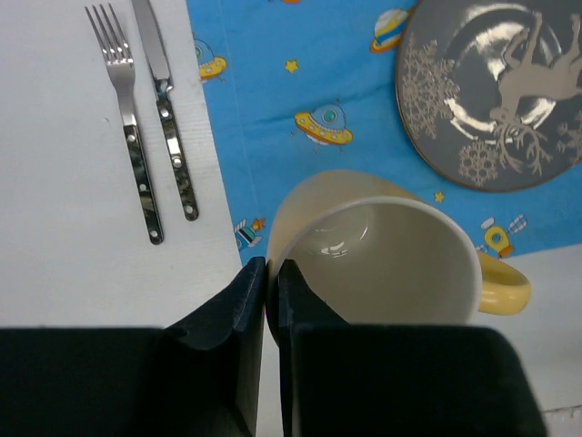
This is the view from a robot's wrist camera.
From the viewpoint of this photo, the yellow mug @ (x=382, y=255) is 8 inches away.
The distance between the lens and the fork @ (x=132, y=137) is 13 inches.
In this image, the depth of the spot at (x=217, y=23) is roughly 12 inches.
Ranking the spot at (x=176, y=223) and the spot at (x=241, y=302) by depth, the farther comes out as the spot at (x=176, y=223).
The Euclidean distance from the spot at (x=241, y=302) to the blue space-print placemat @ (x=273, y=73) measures 11 inches.
